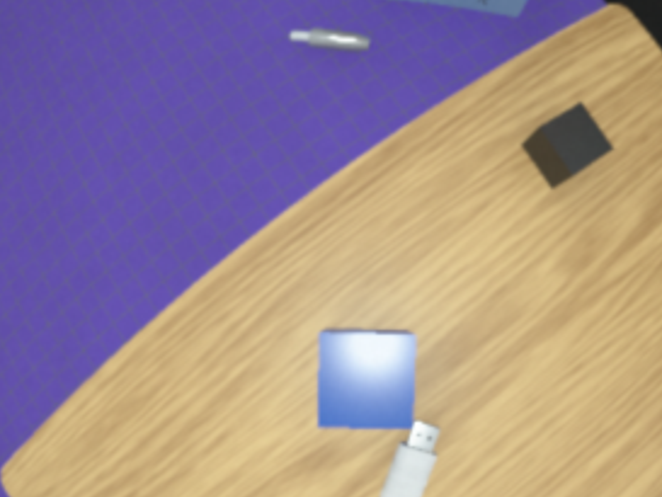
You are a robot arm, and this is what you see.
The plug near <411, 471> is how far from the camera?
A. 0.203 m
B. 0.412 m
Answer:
A. 0.203 m
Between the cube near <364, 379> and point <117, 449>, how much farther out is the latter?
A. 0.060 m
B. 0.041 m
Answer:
B. 0.041 m
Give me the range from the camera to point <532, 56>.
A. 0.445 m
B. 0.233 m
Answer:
B. 0.233 m
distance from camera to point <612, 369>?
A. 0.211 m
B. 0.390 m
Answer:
A. 0.211 m
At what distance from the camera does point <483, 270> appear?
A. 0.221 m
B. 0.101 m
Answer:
A. 0.221 m
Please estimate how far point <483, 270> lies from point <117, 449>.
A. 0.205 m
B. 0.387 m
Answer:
A. 0.205 m
